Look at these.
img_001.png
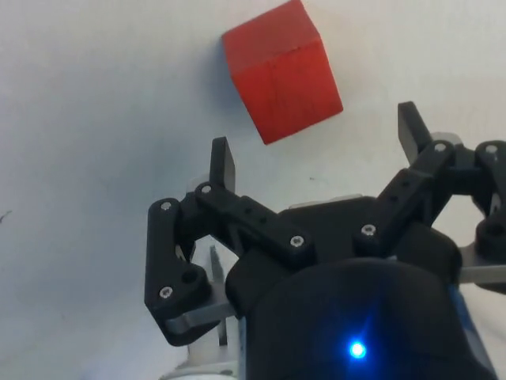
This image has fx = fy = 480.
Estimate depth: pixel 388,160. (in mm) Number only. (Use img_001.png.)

361

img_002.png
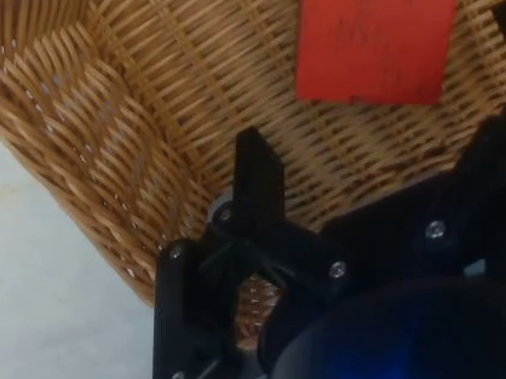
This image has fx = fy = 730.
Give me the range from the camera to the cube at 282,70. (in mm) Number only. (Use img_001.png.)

243

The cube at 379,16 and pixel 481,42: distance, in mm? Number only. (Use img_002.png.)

71

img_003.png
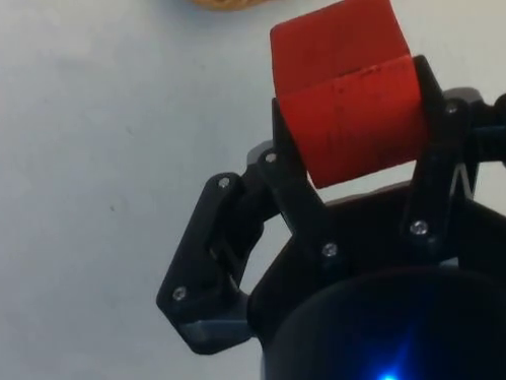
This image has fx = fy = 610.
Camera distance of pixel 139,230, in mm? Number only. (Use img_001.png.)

375

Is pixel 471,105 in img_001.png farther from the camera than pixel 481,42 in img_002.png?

Yes.

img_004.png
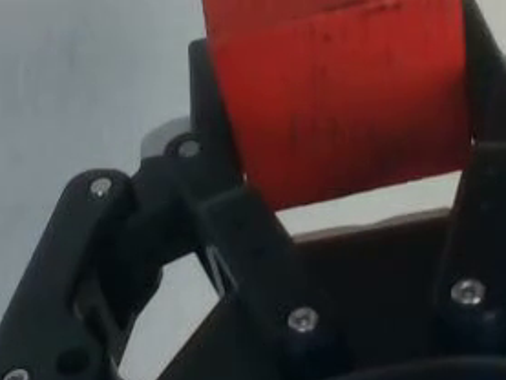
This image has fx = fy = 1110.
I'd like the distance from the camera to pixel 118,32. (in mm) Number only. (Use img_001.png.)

272

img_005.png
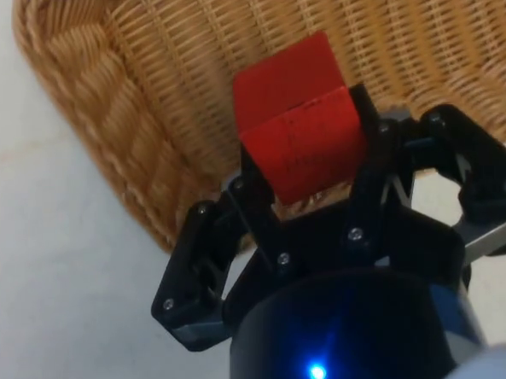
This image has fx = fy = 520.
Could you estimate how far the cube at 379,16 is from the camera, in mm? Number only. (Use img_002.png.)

242

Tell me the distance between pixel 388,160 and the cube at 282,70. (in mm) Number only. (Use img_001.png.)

150

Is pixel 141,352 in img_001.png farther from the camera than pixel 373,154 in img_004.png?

Yes.

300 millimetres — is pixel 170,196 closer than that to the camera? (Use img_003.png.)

No.

